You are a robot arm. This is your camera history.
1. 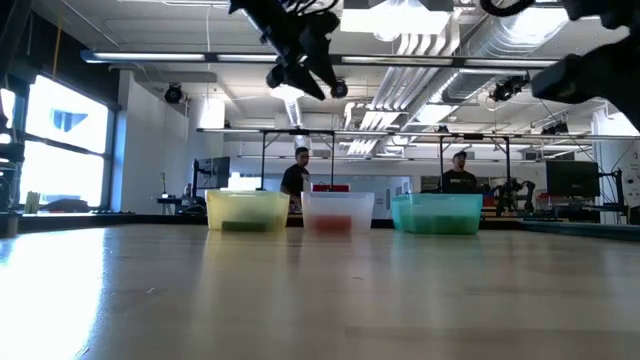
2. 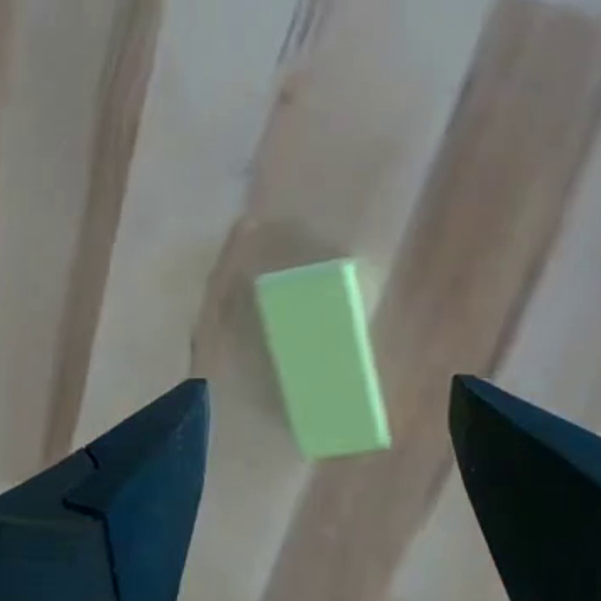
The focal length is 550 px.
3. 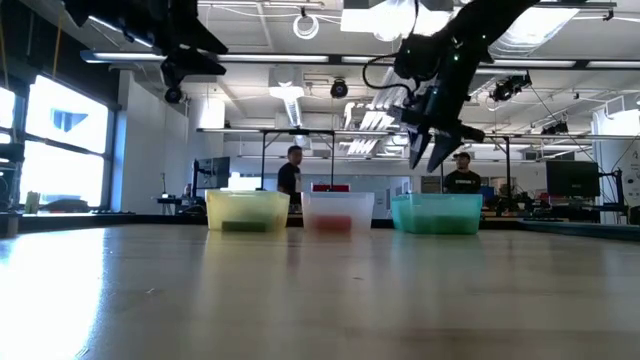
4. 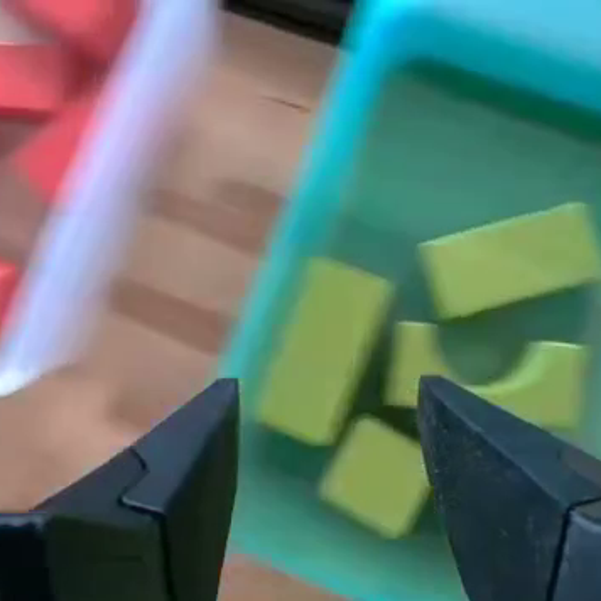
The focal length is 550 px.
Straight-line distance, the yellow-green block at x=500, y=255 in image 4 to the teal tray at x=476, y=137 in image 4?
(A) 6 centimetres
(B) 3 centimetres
A
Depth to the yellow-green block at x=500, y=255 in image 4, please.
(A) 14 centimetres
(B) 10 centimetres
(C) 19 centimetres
C
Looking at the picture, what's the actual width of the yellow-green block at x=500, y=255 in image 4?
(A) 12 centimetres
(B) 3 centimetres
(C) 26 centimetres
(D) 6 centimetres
B
